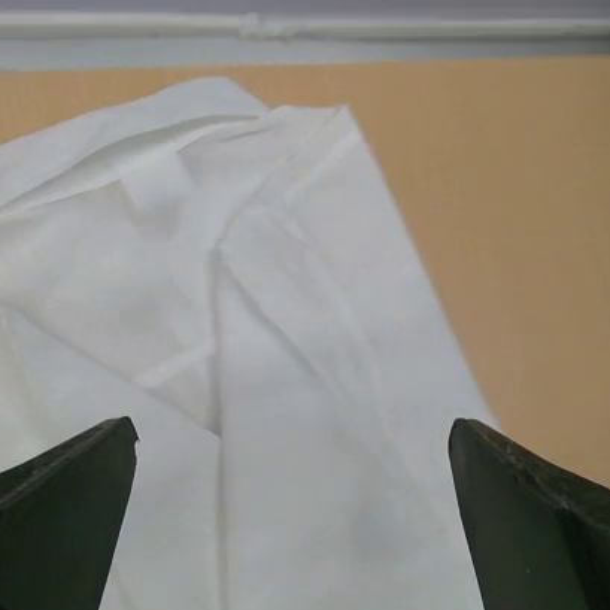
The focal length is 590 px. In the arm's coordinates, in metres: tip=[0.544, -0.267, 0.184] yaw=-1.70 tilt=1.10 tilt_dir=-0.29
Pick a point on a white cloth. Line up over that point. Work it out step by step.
White cloth: pixel (185, 260)
Spot straight below the gripper: (210, 453)
Error right in the image ≈ -0.016 m
Error up in the image ≈ 0.100 m
Image right, in the arm's axes = (cos(yaw), sin(yaw)) = (cos(-1.70), sin(-1.70)) = (-0.129, -0.992)
Image up, in the arm's axes = (-sin(yaw), cos(yaw)) = (0.992, -0.129)
Move = error right × image right + error up × image up = -0.016 × (-0.129, -0.992) + 0.100 × (0.992, -0.129) = (0.101, 0.003) m
Target = tip + move = (0.544, -0.267) + (0.101, 0.003) = (0.645, -0.264) m
Length of the move = √(0.101² + 0.003²) = 0.101 m
Already lined up (within 0.02 m)? 0.101 ≥ 0.02, so no
